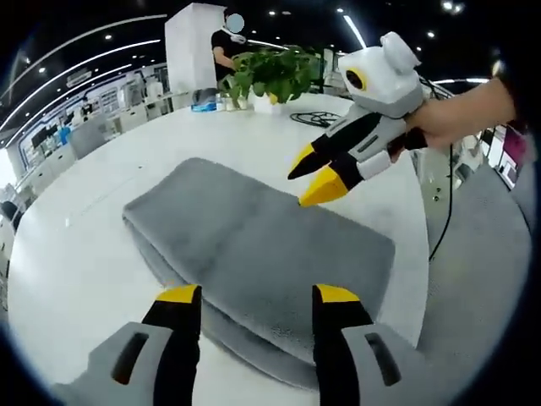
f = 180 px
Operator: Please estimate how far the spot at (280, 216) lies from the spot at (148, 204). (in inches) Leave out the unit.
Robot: 7.5
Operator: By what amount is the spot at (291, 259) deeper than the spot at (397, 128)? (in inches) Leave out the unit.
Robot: 2.2
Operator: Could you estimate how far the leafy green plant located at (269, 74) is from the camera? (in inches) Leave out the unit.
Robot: 19.8
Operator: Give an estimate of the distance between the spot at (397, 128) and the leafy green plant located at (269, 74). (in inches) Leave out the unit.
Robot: 22.0
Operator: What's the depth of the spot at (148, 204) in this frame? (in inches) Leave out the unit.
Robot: 8.8
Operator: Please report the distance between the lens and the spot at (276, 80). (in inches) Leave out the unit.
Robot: 19.9
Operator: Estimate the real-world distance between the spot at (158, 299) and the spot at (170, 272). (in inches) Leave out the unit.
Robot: 4.2
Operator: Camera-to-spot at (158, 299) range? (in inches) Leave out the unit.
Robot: 2.9
